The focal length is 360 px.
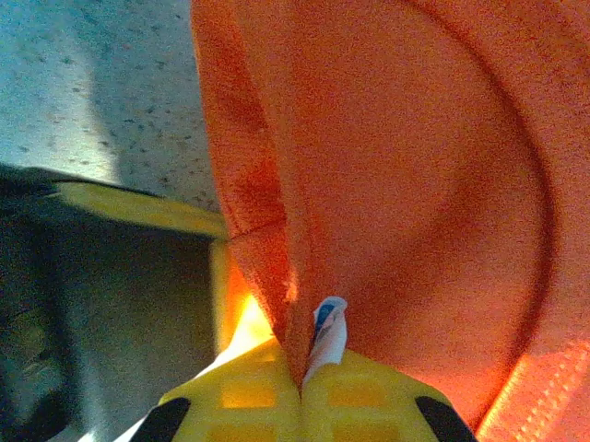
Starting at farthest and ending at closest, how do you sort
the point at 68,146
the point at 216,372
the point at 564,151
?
the point at 68,146, the point at 564,151, the point at 216,372

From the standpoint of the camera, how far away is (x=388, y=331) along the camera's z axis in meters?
0.12

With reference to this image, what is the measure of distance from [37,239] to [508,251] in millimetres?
120

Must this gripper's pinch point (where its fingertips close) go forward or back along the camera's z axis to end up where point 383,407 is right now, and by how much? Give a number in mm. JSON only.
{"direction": "back", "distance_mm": 32}

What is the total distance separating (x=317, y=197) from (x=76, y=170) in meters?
0.09

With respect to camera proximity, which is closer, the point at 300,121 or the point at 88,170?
the point at 300,121

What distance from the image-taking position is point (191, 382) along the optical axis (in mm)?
69

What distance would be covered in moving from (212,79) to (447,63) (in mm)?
64

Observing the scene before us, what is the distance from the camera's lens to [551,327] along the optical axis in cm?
10.9

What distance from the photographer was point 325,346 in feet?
0.27

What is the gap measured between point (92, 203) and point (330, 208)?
0.214ft

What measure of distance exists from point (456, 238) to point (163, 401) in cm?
8.9

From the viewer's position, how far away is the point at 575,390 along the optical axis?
0.361ft

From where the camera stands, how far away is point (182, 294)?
0.09 m

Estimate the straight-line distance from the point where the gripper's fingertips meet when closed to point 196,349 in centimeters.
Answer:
2.8

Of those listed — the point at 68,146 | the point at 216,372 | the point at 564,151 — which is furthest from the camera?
the point at 68,146

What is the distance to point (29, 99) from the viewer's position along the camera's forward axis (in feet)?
0.39

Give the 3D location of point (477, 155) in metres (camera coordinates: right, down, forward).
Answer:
(0.051, -0.020, 0.102)

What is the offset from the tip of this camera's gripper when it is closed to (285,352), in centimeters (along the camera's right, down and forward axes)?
(-0.4, -0.6, -1.1)

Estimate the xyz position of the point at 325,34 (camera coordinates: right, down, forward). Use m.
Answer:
(0.008, -0.051, 0.097)

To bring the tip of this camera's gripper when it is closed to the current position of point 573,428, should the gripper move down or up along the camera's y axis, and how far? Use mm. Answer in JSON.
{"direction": "down", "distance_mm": 29}

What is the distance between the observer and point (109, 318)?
7.6 centimetres

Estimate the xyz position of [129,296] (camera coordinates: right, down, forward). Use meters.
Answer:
(-0.036, 0.016, 0.078)

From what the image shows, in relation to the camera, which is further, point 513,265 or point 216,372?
point 513,265

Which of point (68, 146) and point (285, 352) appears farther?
point (68, 146)

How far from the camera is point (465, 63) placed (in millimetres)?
95

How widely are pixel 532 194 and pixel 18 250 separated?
125mm
